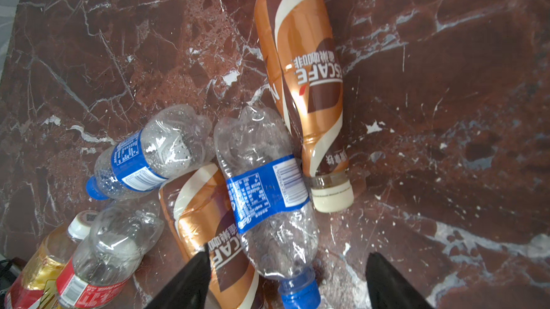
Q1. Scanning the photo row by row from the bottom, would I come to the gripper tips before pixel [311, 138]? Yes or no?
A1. Yes

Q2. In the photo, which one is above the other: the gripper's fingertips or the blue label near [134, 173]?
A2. The blue label near [134, 173]

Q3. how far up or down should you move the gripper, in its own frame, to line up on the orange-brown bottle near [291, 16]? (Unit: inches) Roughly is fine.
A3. Up: 4 in

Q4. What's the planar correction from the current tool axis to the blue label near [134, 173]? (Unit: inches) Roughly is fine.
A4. Left: 5 in, down: 1 in

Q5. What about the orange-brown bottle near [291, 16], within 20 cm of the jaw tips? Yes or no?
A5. Yes

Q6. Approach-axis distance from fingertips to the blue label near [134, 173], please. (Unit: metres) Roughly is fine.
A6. 0.10 m

